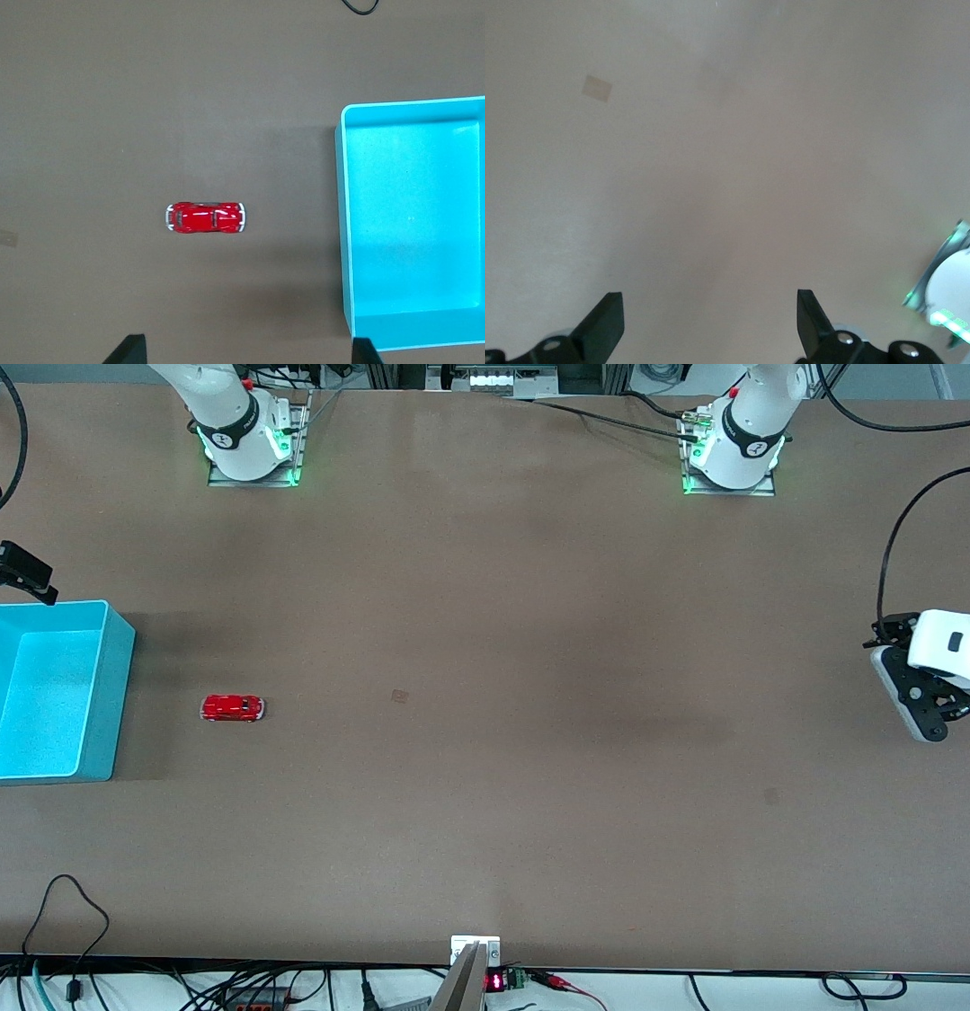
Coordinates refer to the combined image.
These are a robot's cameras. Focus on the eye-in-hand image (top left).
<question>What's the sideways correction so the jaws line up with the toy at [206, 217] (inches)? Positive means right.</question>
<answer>-3.4</answer>
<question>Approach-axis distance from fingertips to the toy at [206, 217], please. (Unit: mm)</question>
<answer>358</answer>
